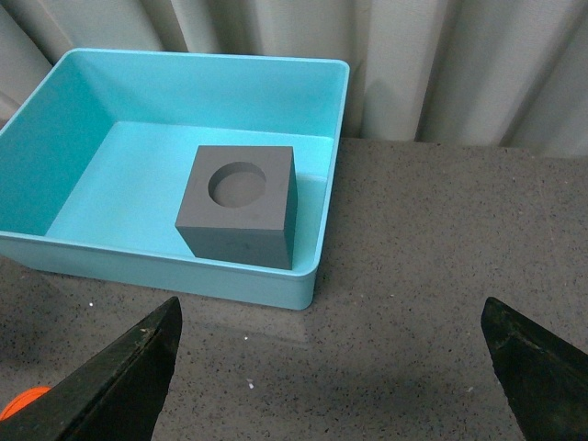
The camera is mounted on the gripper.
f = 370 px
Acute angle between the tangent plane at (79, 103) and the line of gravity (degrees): 3°
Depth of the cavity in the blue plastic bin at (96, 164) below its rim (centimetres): 9.8 centimeters
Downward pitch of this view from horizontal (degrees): 57°
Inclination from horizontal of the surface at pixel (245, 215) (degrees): 2°
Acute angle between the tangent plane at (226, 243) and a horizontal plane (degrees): 89°
